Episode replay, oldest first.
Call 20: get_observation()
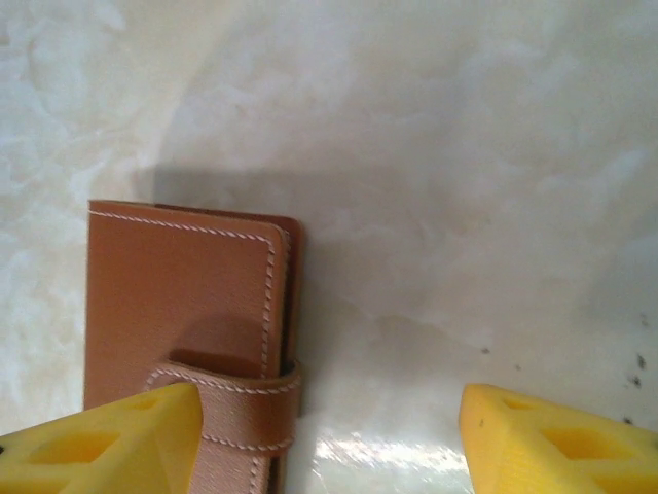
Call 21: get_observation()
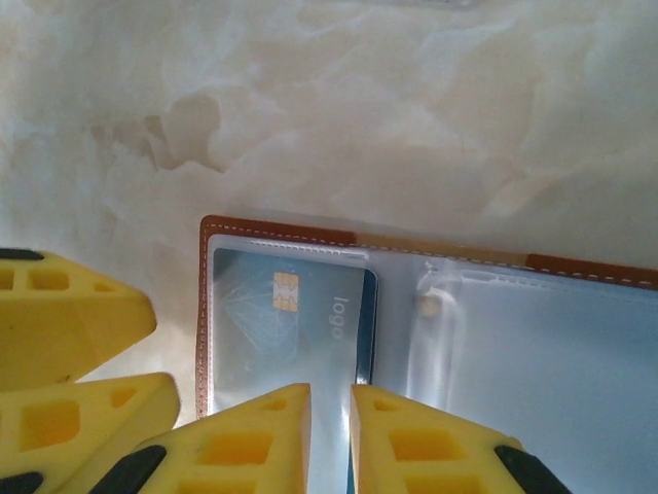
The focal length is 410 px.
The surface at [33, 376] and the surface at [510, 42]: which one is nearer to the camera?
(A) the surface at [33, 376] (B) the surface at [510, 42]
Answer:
B
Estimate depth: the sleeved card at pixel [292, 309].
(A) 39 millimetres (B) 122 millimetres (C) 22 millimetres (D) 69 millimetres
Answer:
B
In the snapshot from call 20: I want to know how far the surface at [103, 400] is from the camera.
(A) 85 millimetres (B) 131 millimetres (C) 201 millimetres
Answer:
B
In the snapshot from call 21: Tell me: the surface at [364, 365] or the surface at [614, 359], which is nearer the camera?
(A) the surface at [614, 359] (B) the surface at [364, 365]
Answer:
A
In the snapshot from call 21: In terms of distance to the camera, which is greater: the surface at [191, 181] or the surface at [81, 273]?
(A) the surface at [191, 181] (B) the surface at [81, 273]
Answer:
A
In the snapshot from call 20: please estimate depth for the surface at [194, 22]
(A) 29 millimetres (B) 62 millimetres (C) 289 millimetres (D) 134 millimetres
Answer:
D
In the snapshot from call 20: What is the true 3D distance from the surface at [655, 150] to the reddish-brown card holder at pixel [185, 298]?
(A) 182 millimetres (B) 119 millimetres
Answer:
B
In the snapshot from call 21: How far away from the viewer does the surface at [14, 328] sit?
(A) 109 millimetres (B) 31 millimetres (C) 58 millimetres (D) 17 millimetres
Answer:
A
